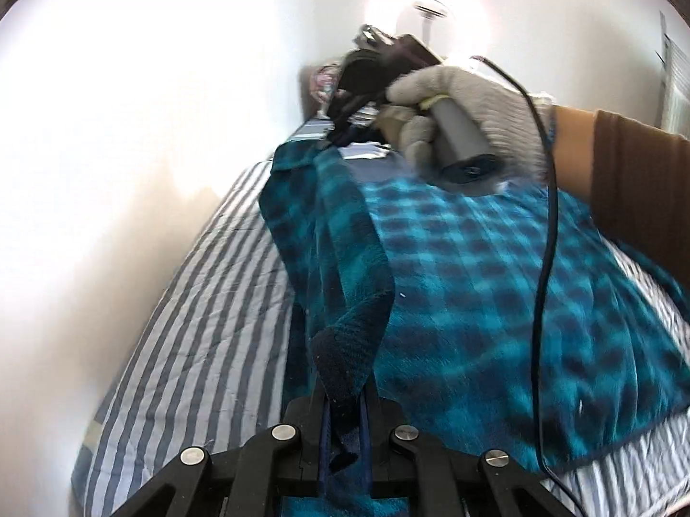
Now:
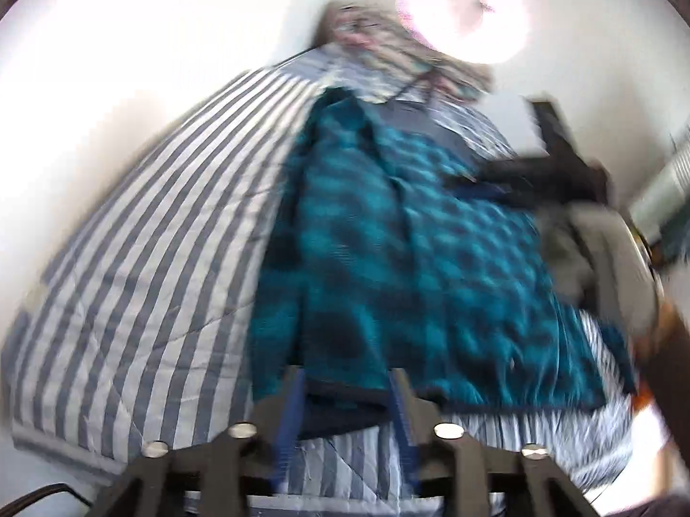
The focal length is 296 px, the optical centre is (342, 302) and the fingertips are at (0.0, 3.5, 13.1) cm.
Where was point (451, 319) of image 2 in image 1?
[499, 384]
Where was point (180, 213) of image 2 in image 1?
[203, 344]
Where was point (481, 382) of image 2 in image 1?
[544, 442]
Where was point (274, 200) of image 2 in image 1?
[286, 309]
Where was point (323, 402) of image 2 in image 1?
[362, 514]
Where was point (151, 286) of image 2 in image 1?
[187, 422]
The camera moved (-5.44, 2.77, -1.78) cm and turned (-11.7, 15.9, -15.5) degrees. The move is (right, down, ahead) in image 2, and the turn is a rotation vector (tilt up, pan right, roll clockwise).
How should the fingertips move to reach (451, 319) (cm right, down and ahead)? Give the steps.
Same point in image 1: (499, 384)
Lens distortion: too large to triangulate
Depth ~ 26.5 cm
Right of the camera ~ 10.3 cm
Down from the camera ~ 1.6 cm
Offset = (right, down, depth) - fingertips = (10.3, 1.6, 26.5) - (0.0, 3.5, 13.1) = (10.3, -1.9, 13.4) cm
If I closed now, would that point be between the fingertips? no
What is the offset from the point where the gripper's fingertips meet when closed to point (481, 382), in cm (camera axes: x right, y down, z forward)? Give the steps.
Same point in image 1: (544, 442)
Lens distortion: too large to triangulate
Depth ~ 24.2 cm
Right of the camera ~ 12.7 cm
Down from the camera ~ 7.4 cm
Offset = (right, down, depth) - fingertips = (12.7, 7.4, 24.2) - (0.0, 3.5, 13.1) = (12.7, 3.9, 11.1) cm
If I closed now, would that point be between the fingertips? no
